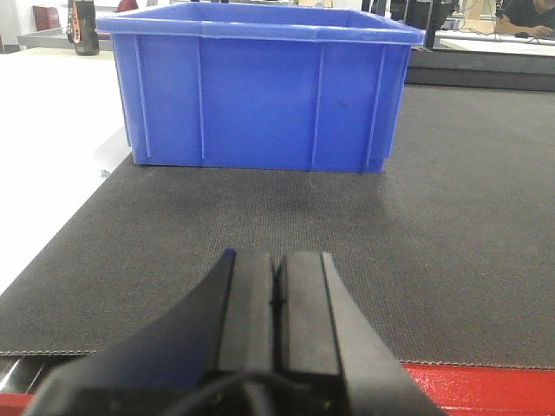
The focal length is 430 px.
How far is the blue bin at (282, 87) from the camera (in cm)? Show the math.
Physical span ≈ 32.1 cm
Opposite edges: (118, 81), (402, 92)
Span in the image = sqrt((402 - 118)^2 + (92 - 81)^2) = 284 px
Depth = focal length * physical span / span in the image = 430 * 32.1 / 284 = 48.6 cm
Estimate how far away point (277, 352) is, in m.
0.077
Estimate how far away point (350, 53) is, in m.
0.465
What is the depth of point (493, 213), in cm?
45.0
